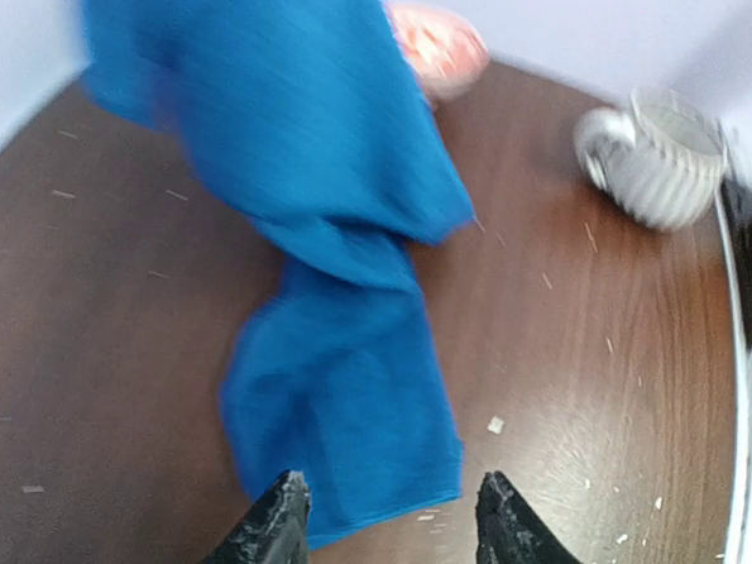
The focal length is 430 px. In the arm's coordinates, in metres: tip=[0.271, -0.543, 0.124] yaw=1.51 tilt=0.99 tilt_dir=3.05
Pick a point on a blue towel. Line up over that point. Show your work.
Blue towel: at (306, 127)
Where the gripper would land: (379, 504)
Error right in the picture ≈ -0.033 m
Error up in the picture ≈ 0.125 m
Picture right, in the arm's axes = (cos(yaw), sin(yaw)) = (cos(1.51), sin(1.51)) = (0.061, 0.998)
Picture up, in the arm's axes = (-sin(yaw), cos(yaw)) = (-0.998, 0.061)
Move = error right × picture right + error up × picture up = -0.033 × (0.061, 0.998) + 0.125 × (-0.998, 0.061) = (-0.127, -0.025) m
New position = tip + move = (0.271, -0.543) + (-0.127, -0.025) = (0.144, -0.568) m
Distance to move = √((-0.127)² + (-0.025)²) = 0.129 m
Lined up already (within 0.02 m)? 0.129 ≥ 0.02, so no
